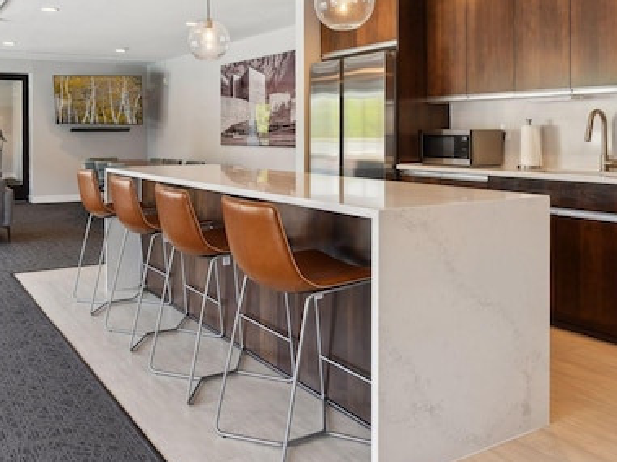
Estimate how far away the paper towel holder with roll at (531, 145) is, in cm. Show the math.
Edge pixels: (531, 121), (531, 169)
True span ≈ 35.1 cm
Span in the image = 169 - 121 = 48 px
Focal length ≈ 600 px
Distance from the camera = focal length × true span / span in the image = 600 × 35.1 / 48 = 438.8 cm
